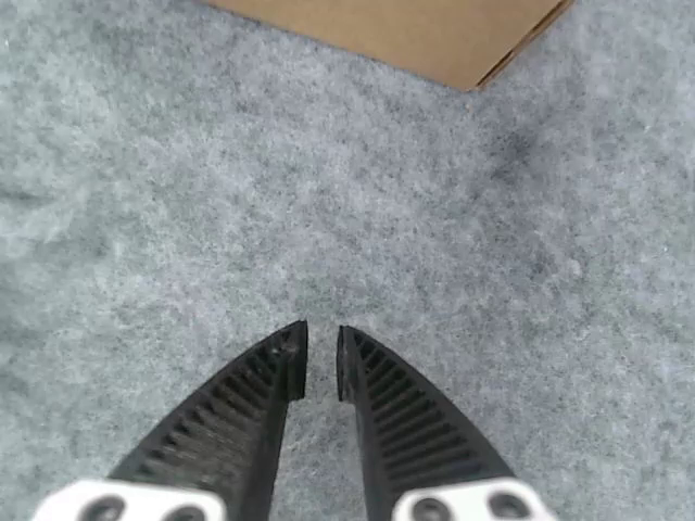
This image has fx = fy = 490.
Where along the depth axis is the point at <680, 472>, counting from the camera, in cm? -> I'd estimate 22.8 centimetres.
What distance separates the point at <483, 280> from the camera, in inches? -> Depth: 8.6 inches.
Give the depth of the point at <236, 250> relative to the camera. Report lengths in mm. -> Roughly 199 millimetres.
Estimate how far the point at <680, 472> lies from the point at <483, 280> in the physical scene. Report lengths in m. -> Roughly 0.132 metres in a straight line.
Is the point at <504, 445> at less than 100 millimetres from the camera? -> Nope.
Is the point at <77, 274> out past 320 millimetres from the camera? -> Nope.
